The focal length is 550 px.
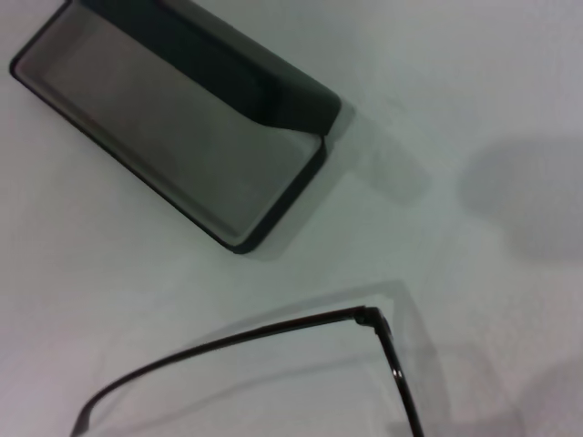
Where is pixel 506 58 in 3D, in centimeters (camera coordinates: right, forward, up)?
(9.3, 24.9, 7.3)

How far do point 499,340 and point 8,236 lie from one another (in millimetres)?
237

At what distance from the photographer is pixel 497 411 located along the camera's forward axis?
0.22m

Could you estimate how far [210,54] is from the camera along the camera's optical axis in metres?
0.19

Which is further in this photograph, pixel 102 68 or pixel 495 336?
pixel 102 68

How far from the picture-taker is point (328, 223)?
0.25 meters

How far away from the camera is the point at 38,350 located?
26.3cm

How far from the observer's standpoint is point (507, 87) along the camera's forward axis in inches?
9.70

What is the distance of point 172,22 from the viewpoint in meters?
0.19

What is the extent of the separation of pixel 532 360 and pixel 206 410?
0.14 metres

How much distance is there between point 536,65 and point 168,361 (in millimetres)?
211

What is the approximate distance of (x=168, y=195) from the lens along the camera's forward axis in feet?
0.86

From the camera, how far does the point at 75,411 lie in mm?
254

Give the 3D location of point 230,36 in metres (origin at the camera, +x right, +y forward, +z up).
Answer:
(-0.024, 0.200, 0.066)

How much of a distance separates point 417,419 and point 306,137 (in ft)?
0.43

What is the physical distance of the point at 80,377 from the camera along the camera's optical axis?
25.6cm

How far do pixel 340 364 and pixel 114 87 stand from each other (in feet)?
0.57

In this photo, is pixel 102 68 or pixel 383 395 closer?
pixel 383 395

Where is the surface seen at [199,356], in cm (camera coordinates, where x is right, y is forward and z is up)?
(-4.4, 24.9, -6.1)

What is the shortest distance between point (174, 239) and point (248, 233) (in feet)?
0.13
